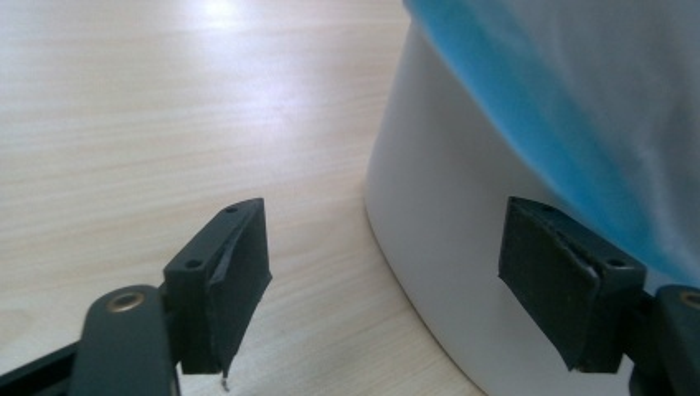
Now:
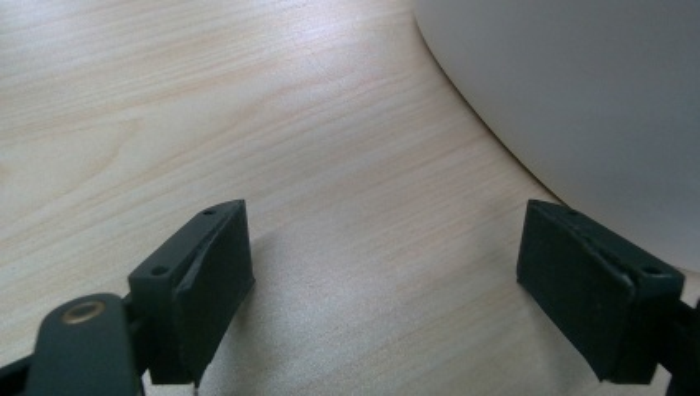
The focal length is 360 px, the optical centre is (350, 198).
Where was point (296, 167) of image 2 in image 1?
[273, 327]
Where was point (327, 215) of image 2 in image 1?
[295, 369]
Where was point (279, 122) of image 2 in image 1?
hidden
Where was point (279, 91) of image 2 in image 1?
hidden
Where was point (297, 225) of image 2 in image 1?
[272, 377]
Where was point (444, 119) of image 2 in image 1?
[382, 292]
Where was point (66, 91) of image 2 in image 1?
[86, 243]
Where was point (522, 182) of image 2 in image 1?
[431, 346]
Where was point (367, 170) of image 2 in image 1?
[325, 332]
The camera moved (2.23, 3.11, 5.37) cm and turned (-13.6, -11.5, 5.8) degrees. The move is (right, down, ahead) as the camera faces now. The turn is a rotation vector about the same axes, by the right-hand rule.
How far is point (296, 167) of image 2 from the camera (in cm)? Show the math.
Same point in image 1: (273, 327)
Lens distortion: small
Without the rotation = (273, 327) rotated by (13.6, 11.5, -5.8) degrees = (357, 238)
Shift in y = 238 - 167 = 71 px
Pixels from centre = 238 - 198 = 40 px
Depth = (focal length * move down - pixels from centre * move ahead) / shift = (360 * 3.11 - 40 * 5.37) / 71 = (1119.6 - 214.8) / 71 = 904.8 / 71 = 12.7 cm
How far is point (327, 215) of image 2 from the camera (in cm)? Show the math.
Same point in image 1: (295, 369)
Lens distortion: small
Without the rotation = (295, 369) rotated by (13.6, 11.5, -5.8) degrees = (381, 273)
Shift in y = 273 - 215 = 58 px
Pixels from centre = 273 - 198 = 75 px
Depth = (focal length * move down - pixels from centre * move ahead) / shift = (360 * 3.11 - 75 * 5.37) / 58 = (1119.6 - 402.75) / 58 = 716.85 / 58 = 12.4 cm
